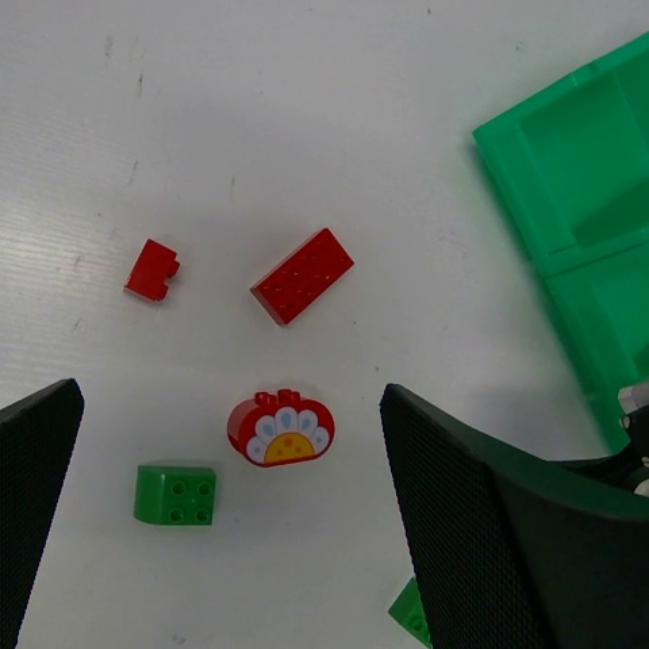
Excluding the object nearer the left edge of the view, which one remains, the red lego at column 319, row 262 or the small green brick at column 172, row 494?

The red lego.

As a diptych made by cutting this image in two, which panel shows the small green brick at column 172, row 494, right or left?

Left.

